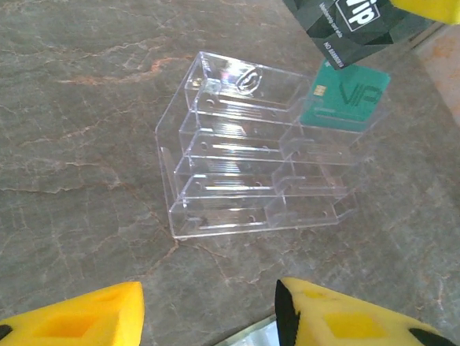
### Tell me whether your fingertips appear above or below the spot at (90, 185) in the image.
below

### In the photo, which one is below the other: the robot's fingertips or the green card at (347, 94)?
the robot's fingertips

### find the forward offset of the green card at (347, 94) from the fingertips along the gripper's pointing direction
approx. 21.1 cm

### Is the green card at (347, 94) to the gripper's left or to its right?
right

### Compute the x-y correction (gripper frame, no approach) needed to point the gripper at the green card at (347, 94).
12.2 cm to the right; 2.1 cm up

